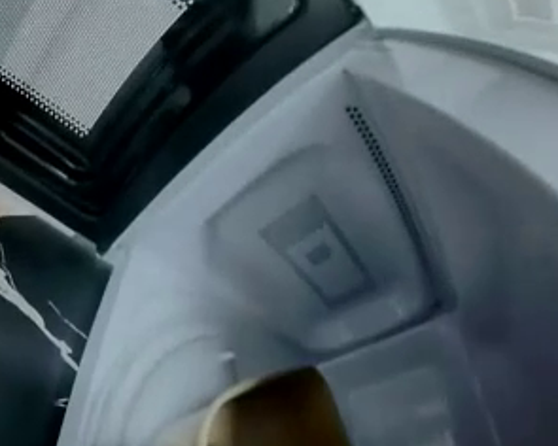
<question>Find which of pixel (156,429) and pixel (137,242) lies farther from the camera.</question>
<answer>Pixel (137,242).</answer>
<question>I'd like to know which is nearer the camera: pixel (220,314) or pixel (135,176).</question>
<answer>Pixel (135,176).</answer>
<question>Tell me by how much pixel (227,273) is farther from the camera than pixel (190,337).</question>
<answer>6.1 cm.</answer>
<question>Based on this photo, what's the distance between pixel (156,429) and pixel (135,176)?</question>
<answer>16.5 cm.</answer>
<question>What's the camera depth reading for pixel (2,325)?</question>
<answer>11.2 cm.</answer>
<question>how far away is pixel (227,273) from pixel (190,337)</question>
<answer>7.2 cm.</answer>
